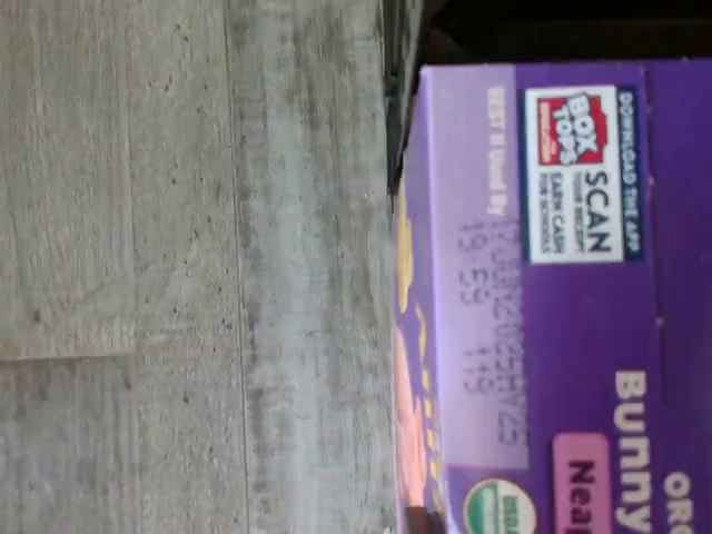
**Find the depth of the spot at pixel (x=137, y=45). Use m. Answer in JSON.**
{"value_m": 0.374}

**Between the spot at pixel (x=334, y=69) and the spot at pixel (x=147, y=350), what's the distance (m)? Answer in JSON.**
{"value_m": 0.186}

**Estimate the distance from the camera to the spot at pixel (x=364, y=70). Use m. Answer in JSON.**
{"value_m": 0.374}

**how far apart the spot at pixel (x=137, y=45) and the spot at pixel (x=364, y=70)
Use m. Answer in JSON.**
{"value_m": 0.126}

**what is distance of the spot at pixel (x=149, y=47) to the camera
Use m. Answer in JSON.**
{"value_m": 0.374}

